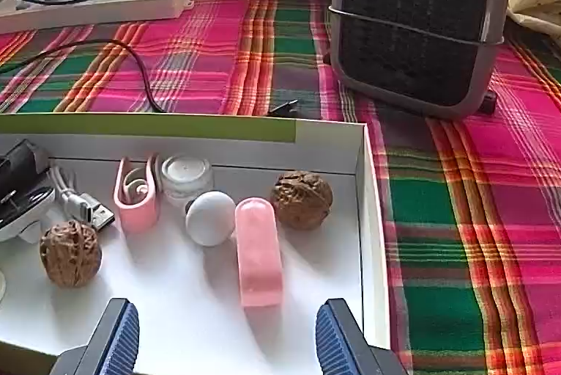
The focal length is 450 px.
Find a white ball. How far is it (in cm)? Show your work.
Position in the image: (210, 219)
Edge pixels: (210, 191), (210, 246)
Size in pixels = 246 − 191 = 55 px
Physical size ≈ 2.6 cm
Distance from the camera = focal length × physical size ÷ size in pixels = 450 × 2.6 ÷ 55 = 21.3 cm
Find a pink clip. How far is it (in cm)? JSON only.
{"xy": [135, 197], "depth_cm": 23.2}
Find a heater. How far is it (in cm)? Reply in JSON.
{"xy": [417, 13], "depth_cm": 24.8}
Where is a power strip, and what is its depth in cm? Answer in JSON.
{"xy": [88, 9], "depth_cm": 44.9}
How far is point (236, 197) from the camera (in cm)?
24.2
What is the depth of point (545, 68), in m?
0.36
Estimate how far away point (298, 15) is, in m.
0.44
